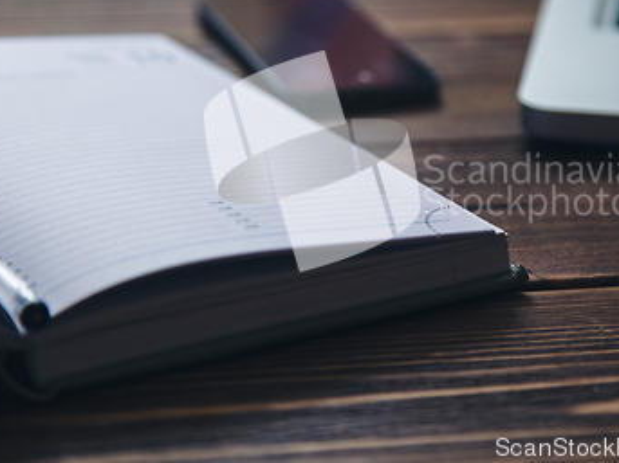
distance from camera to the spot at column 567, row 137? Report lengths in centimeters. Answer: 50.9
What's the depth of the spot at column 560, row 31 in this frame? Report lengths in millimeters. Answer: 546
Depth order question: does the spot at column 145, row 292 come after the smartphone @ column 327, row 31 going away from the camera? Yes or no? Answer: no
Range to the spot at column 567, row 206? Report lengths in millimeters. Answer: 487
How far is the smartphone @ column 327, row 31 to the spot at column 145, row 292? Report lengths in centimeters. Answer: 22.7
